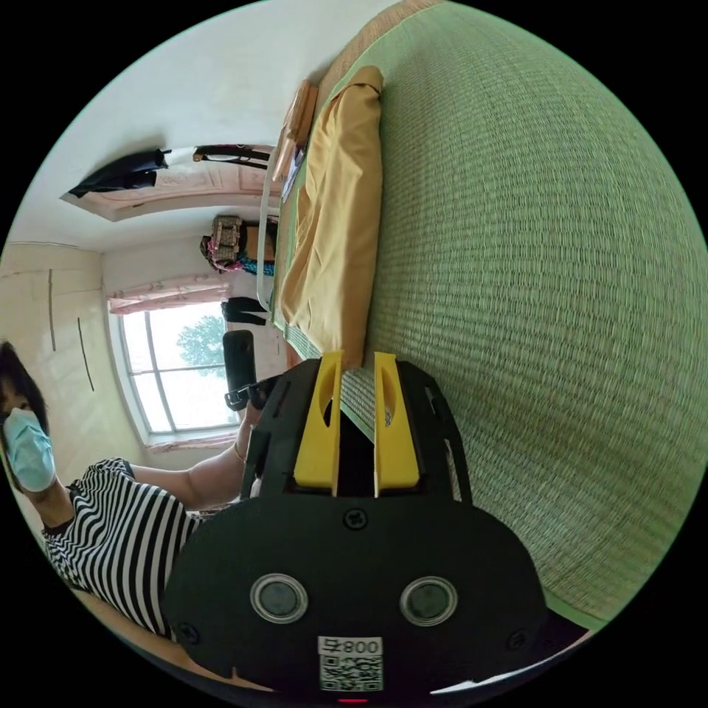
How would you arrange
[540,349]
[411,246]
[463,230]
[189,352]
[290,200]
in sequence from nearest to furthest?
[540,349] → [463,230] → [411,246] → [290,200] → [189,352]

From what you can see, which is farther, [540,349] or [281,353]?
[281,353]

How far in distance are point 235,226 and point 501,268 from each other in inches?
126.00

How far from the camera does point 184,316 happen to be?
10.053ft

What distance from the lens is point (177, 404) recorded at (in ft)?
11.49

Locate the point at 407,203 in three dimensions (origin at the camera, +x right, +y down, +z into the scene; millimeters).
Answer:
(52, -166, 178)

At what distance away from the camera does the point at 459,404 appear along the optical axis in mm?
153

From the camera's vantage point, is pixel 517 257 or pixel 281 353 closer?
pixel 517 257

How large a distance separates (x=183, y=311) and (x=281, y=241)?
3.59 m

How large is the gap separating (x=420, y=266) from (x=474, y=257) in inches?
2.24

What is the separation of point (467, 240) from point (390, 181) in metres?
0.15

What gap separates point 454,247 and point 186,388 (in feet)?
16.73

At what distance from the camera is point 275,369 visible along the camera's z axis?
4006mm

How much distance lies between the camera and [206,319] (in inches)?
130.59

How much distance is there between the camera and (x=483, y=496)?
12.6 centimetres

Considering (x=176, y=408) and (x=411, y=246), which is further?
(x=176, y=408)

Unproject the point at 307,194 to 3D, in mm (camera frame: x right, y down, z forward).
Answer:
(-136, -447, 438)

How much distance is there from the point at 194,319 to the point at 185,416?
89.38 inches

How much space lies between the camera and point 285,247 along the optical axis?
2.805 ft

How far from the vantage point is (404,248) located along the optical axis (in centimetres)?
19.3

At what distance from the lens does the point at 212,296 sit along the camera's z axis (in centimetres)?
302.2

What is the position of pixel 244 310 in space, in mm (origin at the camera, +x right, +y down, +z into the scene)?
(-2067, -915, 3358)

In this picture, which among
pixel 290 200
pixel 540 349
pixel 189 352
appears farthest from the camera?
pixel 189 352
